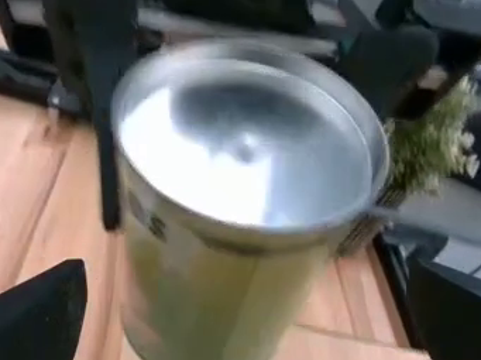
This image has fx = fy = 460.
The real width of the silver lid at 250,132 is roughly 7 centimetres.
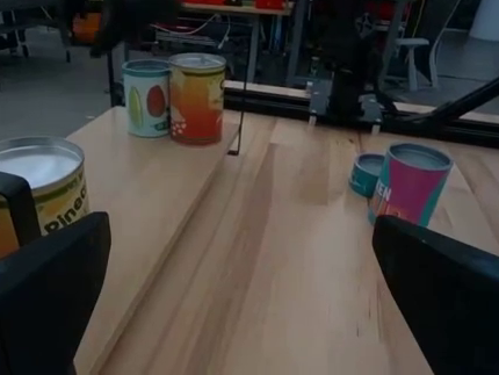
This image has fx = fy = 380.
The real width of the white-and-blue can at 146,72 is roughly 5 centimetres.
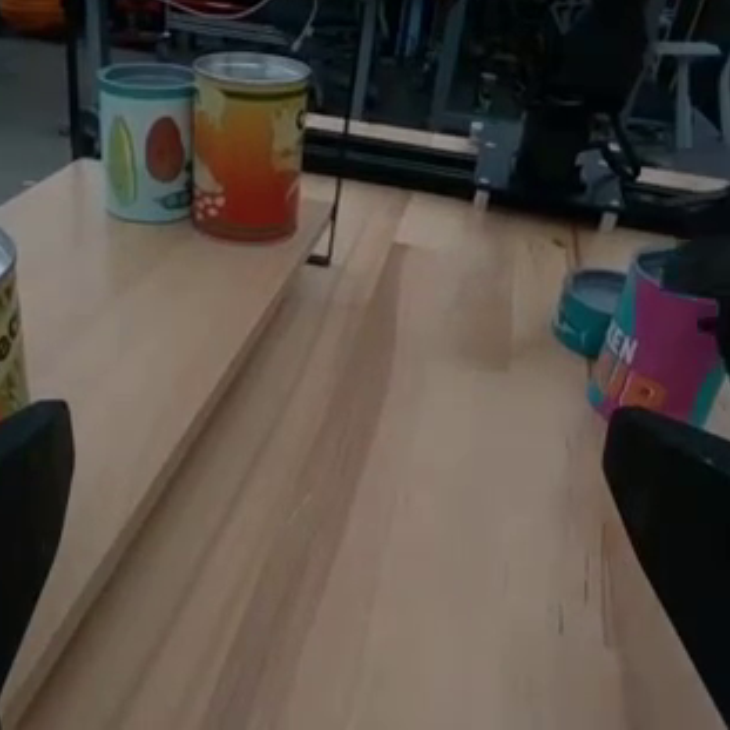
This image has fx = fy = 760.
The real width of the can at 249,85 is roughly 6 centimetres.
